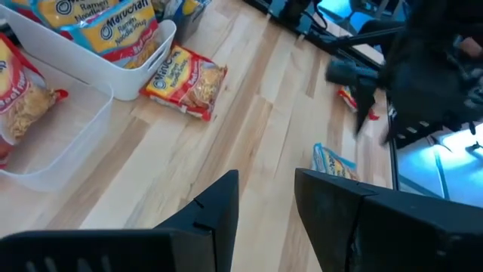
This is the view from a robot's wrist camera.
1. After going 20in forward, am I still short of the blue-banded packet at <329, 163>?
No
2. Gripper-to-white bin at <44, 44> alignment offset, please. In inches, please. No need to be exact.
11 left, 3 up
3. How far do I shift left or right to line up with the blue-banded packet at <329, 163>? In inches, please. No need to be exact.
6 right
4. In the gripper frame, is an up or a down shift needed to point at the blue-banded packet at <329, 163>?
down
